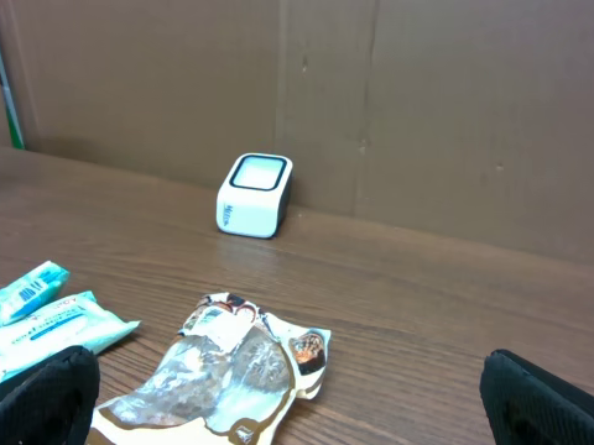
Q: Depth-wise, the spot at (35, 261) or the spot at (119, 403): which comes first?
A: Depth-wise, of the spot at (35, 261) and the spot at (119, 403), the nearer is the spot at (119, 403).
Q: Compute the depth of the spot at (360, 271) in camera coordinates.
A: In this image, the depth of the spot at (360, 271) is roughly 0.498 meters.
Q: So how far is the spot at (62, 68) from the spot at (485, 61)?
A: The real-world distance between the spot at (62, 68) and the spot at (485, 61) is approximately 0.791 meters.
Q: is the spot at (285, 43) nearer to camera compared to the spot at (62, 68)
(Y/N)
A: Y
